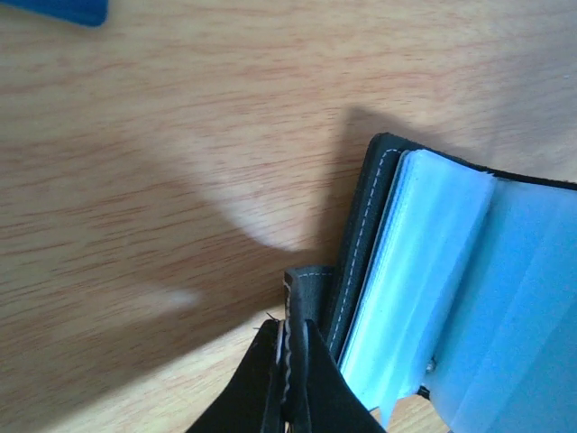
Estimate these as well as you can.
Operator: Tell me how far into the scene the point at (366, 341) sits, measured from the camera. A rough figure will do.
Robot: Approximately 11 cm.
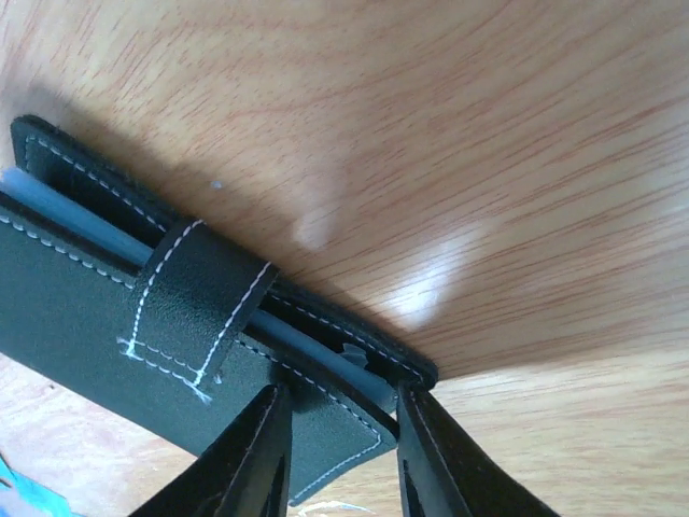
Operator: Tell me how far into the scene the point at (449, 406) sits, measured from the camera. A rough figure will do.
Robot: Approximately 10 cm.
